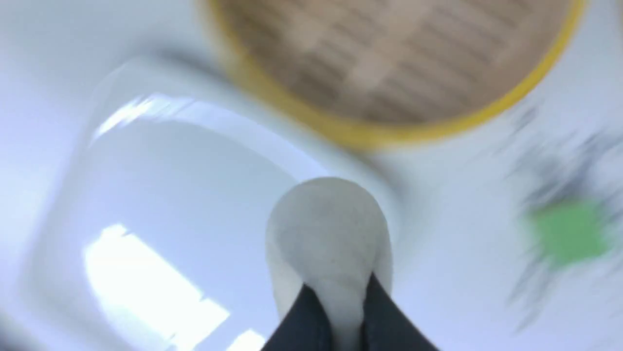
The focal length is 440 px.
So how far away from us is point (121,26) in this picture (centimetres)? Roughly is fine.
Looking through the camera, point (121,26) is about 36 centimetres away.
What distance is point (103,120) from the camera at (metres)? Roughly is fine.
From the lens, point (103,120) is about 0.37 metres away.
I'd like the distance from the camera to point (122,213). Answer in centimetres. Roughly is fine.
Point (122,213) is at a depth of 37 centimetres.
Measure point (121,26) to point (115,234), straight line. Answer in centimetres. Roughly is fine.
From point (121,26) to point (115,234) it is 17 centimetres.
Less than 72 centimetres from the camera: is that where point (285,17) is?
yes
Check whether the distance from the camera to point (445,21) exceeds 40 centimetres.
no
